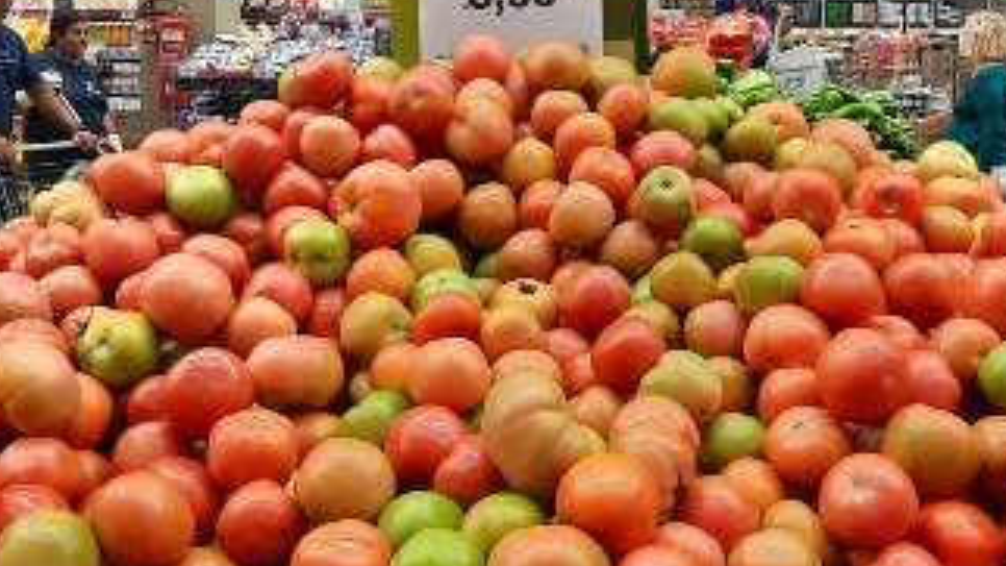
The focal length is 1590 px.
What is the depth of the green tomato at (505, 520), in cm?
160.1
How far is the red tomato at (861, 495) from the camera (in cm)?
166.8
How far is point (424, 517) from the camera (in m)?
1.648
